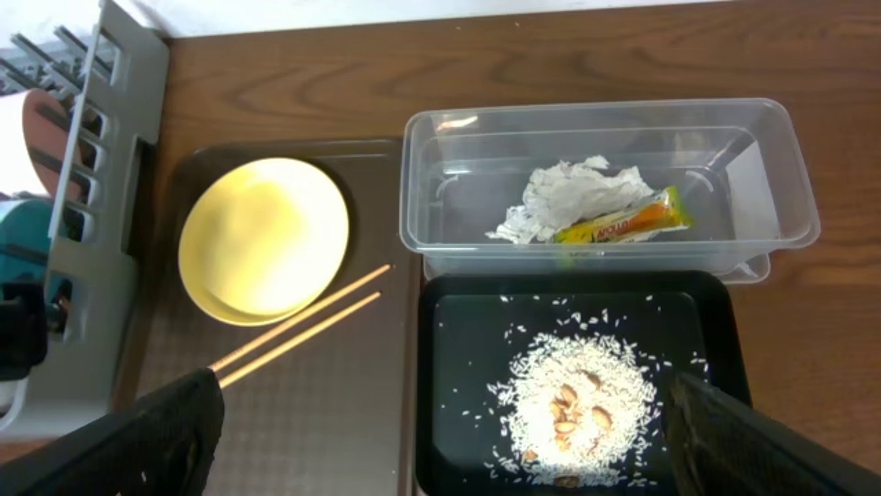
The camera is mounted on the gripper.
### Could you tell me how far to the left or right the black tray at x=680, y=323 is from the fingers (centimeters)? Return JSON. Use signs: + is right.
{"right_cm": 22}

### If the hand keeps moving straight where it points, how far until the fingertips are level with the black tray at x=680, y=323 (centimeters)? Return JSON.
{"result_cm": 27}

